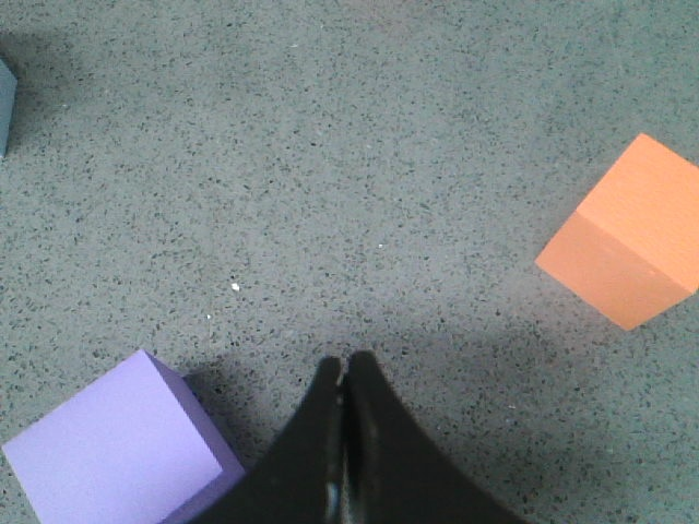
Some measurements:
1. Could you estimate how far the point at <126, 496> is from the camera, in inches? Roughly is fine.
8 inches.
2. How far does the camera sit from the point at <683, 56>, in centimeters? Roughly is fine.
37 centimeters.
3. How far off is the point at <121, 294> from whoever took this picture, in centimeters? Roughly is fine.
29 centimeters.
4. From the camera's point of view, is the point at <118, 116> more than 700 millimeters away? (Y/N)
N.
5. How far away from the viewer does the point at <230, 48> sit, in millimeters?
363 millimeters.
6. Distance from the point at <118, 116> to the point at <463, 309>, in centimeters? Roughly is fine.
24 centimeters.
